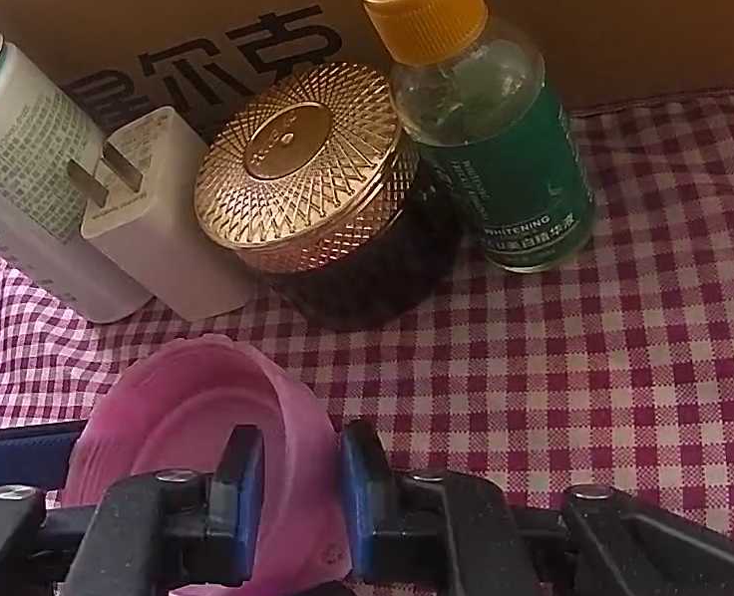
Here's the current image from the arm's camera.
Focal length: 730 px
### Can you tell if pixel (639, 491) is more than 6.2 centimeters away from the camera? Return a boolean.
True

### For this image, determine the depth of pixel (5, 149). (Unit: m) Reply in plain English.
Measured from the camera, pixel (5, 149) is 0.177 meters away.

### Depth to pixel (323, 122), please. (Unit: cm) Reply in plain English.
Pixel (323, 122) has a depth from the camera of 16.5 centimeters.

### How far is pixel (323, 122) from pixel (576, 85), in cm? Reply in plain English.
The estimated distance from pixel (576, 85) to pixel (323, 122) is 6.8 centimeters.

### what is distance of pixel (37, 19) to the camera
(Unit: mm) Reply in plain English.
The estimated depth of pixel (37, 19) from the camera is 191 millimeters.

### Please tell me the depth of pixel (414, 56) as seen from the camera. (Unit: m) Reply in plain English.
The depth of pixel (414, 56) is 0.127 meters.

